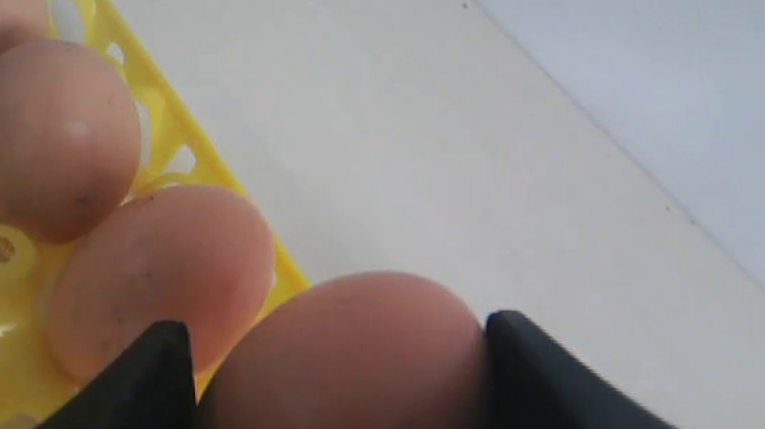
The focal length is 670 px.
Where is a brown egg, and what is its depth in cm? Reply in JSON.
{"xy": [342, 422], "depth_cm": 9.6}
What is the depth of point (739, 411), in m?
0.297
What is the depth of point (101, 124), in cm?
15.4
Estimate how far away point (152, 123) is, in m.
0.216
